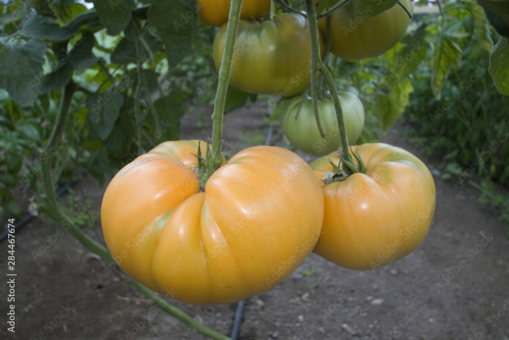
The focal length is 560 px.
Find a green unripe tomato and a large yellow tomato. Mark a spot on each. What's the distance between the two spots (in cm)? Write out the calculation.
Green unripe tomato: pixel (327, 113), depth ≈ 48.6 cm
Large yellow tomato: pixel (212, 221), depth ≈ 33.0 cm
Offset in the image plane ≈ 11.8 cm
Depth offset = 48.6 − 33.0 = 15.6 cm
Straight-line distance = √(offset in the image plane² + depth offset²) = √(11.8² + 15.6²) = 19.6 cm
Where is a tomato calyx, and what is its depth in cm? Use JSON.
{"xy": [204, 165], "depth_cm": 35.9}
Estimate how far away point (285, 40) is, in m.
0.438
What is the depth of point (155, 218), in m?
0.338
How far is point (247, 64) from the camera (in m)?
0.443
